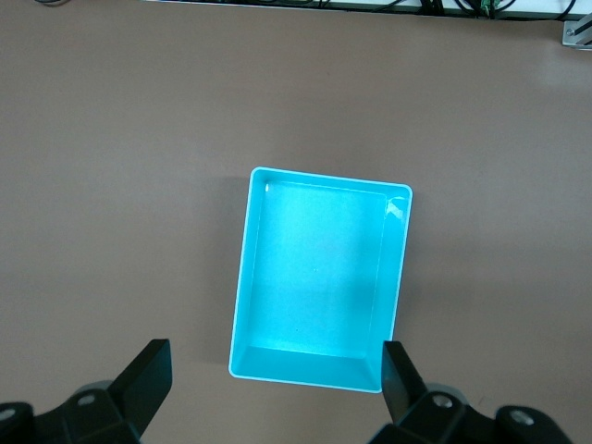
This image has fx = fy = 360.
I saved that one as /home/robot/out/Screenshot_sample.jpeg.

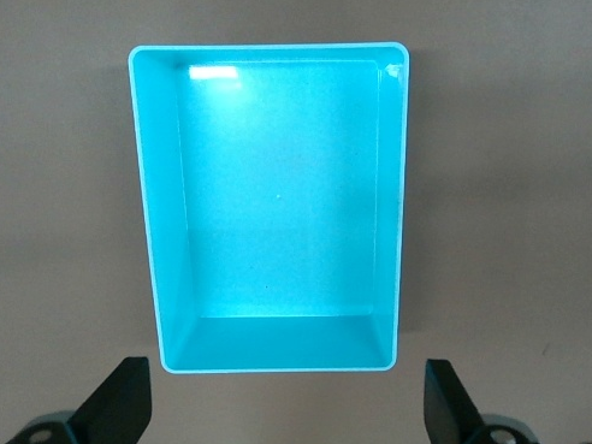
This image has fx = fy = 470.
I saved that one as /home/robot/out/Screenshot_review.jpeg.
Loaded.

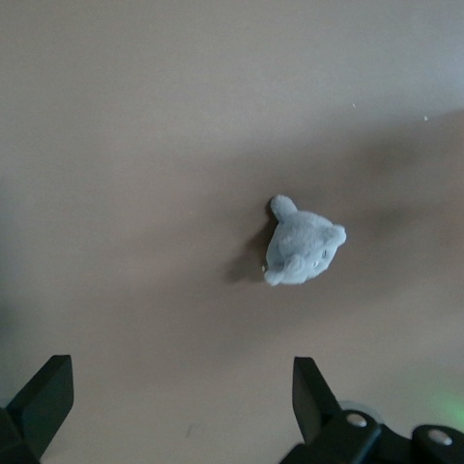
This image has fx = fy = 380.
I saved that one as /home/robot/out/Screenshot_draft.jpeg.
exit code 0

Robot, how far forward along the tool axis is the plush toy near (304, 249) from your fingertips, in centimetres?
26.1
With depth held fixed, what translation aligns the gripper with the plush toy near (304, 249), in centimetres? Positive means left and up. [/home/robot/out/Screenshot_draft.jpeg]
[-12.0, +2.4]
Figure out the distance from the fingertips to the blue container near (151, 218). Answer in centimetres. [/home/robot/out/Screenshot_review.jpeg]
31.8
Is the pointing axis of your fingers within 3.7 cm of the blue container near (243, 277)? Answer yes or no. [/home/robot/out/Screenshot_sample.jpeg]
No.
